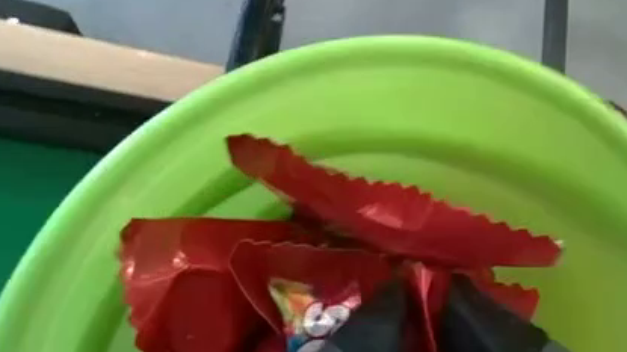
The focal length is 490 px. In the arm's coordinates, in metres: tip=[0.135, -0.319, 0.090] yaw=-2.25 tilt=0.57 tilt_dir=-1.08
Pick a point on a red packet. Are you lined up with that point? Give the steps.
Red packet: at (392, 215)
Spot straight below the gripper: (349, 295)
Error right in the picture ≈ -0.011 m, ignoring height (the point only appears right of the landing spot because of the viewpoint)
Error up in the picture ≈ 0.017 m
Picture right, in the arm's axes = (cos(yaw), sin(yaw)) = (cos(-2.25), sin(-2.25)) = (-0.628, -0.778)
Picture up, in the arm's axes = (-sin(yaw), cos(yaw)) = (0.778, -0.628)
Move = error right * picture right + error up * picture up = -0.011 * (-0.628, -0.778) + 0.017 * (0.778, -0.628) = (0.020, -0.002) m
Target = tip + move = (0.135, -0.319) + (0.020, -0.002) = (0.155, -0.321) m
Distance to move = sqrt(0.020^2 + (-0.002)^2) = 0.02010 m
Lined up (within 0.02 m)? 0.02010 >= 0.02, so no
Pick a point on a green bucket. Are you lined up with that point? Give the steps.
Green bucket: at (435, 114)
Spot straight below the gripper: (349, 295)
Error right in the picture ≈ 0.001 m
Error up in the picture ≈ 0.042 m
Picture right, in the arm's axes = (cos(yaw), sin(yaw)) = (cos(-2.25), sin(-2.25)) = (-0.628, -0.778)
Picture up, in the arm's axes = (-sin(yaw), cos(yaw)) = (0.778, -0.628)
Move = error right * picture right + error up * picture up = 0.001 * (-0.628, -0.778) + 0.042 * (0.778, -0.628) = (0.032, -0.027) m
Target = tip + move = (0.135, -0.319) + (0.032, -0.027) = (0.167, -0.346) m
Distance to move = sqrt(0.032^2 + (-0.027)^2) = 0.042 m
Lined up (within 0.02 m)? 0.042 >= 0.02, so no
